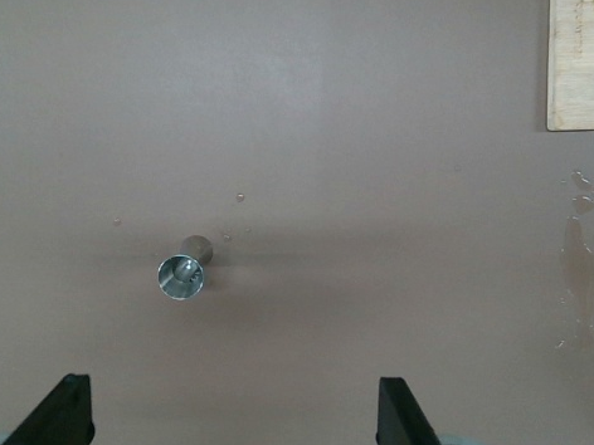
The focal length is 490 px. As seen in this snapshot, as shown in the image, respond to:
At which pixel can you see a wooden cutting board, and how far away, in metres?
(585,82), 0.587 metres

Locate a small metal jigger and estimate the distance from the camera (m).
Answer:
(184, 274), 0.514 m

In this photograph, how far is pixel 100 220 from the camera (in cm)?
59.3

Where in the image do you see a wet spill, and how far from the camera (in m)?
[582,270], 0.652 m

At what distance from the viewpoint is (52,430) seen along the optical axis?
122mm

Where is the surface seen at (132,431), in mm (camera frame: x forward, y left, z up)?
(650, 220, -280)

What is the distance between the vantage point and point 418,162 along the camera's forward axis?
61.0 cm

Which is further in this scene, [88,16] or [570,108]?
[570,108]

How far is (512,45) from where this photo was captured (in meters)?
0.59

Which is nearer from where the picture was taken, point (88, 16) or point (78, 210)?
point (88, 16)

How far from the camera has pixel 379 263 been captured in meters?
0.63

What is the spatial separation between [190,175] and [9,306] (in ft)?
0.95

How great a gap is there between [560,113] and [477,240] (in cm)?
18.2

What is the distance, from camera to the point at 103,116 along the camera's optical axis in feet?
1.87

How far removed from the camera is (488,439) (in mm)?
690

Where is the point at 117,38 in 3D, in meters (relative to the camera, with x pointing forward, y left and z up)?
(0.554, 0.212, 0.218)

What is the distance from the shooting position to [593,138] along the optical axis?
61.9cm

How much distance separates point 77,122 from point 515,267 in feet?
1.90

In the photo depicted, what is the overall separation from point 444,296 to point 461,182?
14.8cm
